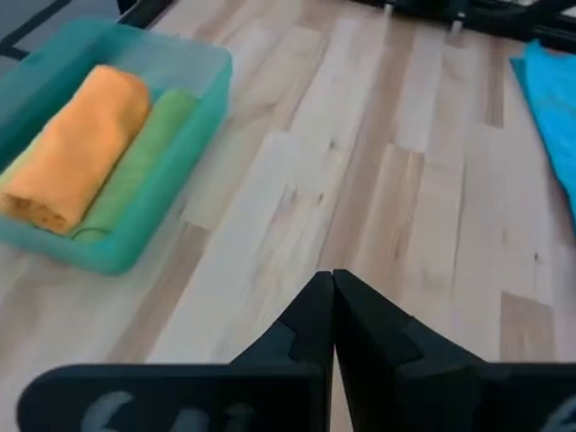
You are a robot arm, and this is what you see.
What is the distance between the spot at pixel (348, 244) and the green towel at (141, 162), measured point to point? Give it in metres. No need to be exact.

0.20

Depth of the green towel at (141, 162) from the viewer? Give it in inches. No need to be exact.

13

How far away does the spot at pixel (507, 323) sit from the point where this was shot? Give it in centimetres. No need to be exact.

33

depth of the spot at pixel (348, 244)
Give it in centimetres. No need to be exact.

36

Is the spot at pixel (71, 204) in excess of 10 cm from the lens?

Yes.

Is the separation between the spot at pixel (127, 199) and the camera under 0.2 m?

No.

